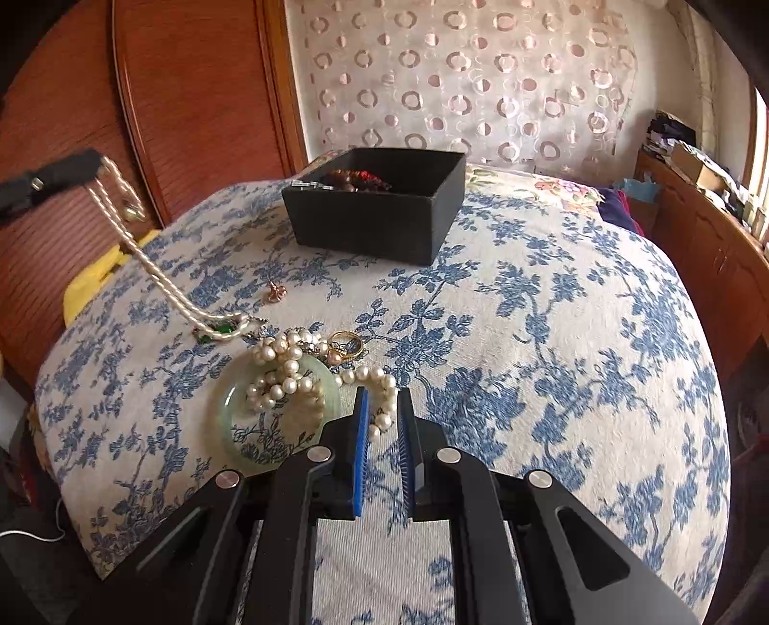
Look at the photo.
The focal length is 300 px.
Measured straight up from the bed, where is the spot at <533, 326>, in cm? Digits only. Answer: 0.0
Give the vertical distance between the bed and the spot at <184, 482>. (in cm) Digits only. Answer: 0.0
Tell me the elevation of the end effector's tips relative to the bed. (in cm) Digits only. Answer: 1.5
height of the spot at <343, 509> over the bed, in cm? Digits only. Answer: 5.5
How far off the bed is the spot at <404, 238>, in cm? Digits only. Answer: 2.2
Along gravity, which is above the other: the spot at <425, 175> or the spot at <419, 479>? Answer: spot at <419, 479>
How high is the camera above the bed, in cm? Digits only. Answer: 13.5
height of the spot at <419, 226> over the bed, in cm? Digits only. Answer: 3.4
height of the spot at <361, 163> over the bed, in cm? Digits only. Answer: 3.9
